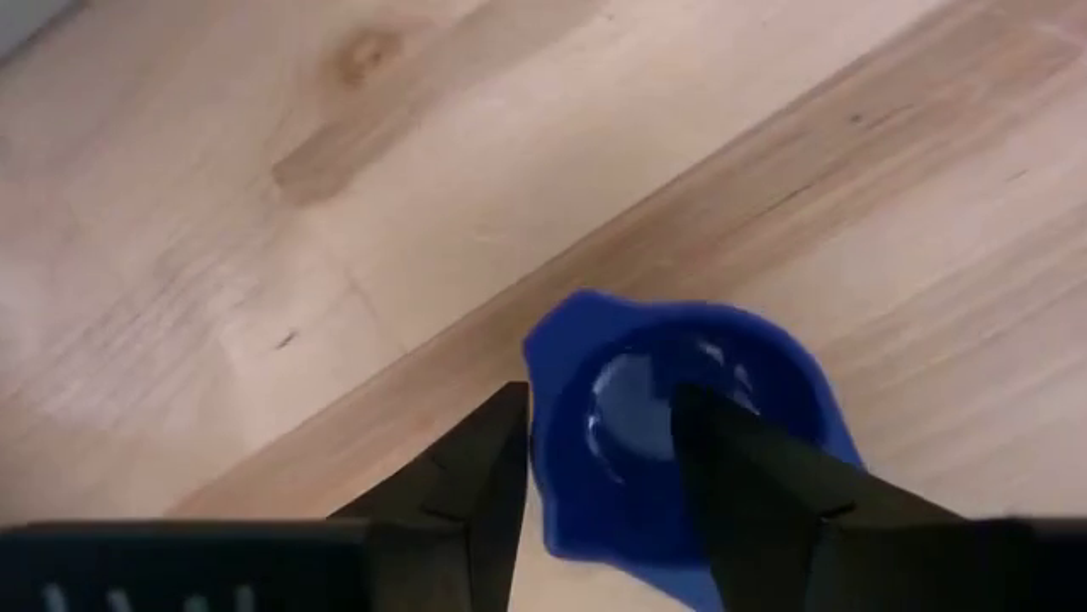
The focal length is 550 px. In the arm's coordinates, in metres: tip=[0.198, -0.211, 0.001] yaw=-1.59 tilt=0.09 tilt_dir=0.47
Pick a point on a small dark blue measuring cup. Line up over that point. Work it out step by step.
Small dark blue measuring cup: pixel (632, 436)
Where the gripper would land: (598, 408)
Error right in the picture ≈ 0.007 m
Error up in the picture ≈ -0.005 m
Picture right, in the arm's axes = (cos(yaw), sin(yaw)) = (cos(-1.59), sin(-1.59)) = (-0.019, -1.000)
Picture up, in the arm's axes = (-sin(yaw), cos(yaw)) = (1.000, -0.019)
Move = error right * picture right + error up * picture up = 0.007 * (-0.019, -1.000) + (-0.005) * (1.000, -0.019) = (-0.005, -0.007) m
Target = tip + move = (0.198, -0.211) + (-0.005, -0.007) = (0.193, -0.218) m
Length of the move = sqrt((-0.005)^2 + (-0.007)^2) = 0.009 m
Lined up already (within 0.02 m)? 0.009 < 0.02, so yes
